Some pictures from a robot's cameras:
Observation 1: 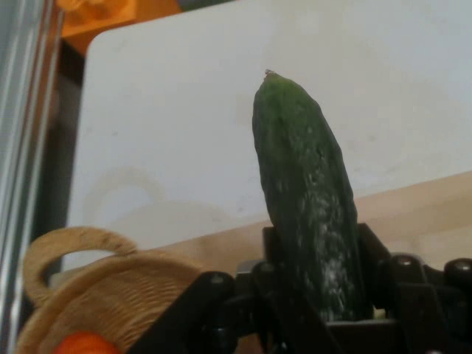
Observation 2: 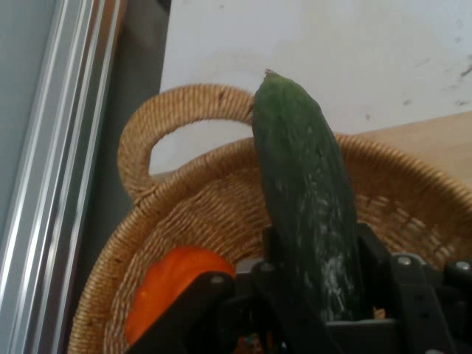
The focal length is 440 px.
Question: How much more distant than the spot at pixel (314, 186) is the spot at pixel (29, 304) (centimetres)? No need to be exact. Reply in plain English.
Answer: Estimated 26 centimetres.

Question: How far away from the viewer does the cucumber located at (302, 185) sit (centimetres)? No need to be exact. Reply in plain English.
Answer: Looks like 15 centimetres.

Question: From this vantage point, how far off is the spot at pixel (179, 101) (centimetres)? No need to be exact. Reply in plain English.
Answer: The depth is 25 centimetres.

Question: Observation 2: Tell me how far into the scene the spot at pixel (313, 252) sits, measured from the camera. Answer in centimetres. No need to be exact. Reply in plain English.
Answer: 15 centimetres.

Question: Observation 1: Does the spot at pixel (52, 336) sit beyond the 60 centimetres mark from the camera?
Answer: Nope.

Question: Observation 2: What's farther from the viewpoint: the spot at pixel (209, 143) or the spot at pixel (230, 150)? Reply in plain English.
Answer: The farther one is the spot at pixel (209, 143).

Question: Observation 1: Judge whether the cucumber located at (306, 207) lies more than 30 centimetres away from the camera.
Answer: Nope.

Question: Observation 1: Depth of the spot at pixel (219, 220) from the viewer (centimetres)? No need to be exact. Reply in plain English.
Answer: That's 47 centimetres.

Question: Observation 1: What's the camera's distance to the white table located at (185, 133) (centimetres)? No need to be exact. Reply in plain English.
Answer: Somewhere near 52 centimetres.

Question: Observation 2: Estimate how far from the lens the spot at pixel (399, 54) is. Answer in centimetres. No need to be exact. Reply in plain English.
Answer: Approximately 35 centimetres.

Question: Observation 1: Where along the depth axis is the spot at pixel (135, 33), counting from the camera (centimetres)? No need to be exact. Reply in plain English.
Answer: 60 centimetres.

